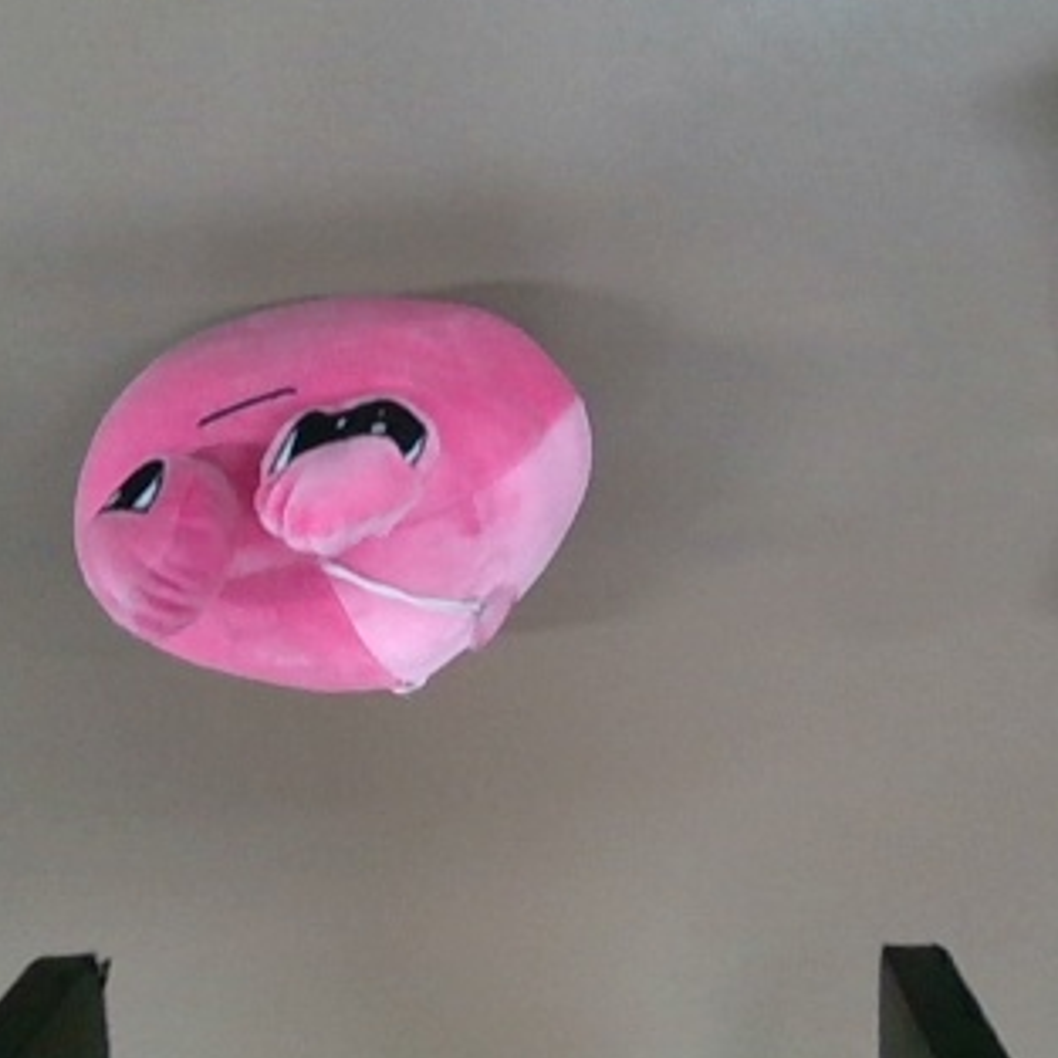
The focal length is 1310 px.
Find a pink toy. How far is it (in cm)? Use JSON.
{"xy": [322, 498], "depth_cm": 36.6}
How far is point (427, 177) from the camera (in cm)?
52.1
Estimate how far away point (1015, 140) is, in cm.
51.4
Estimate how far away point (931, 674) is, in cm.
58.9
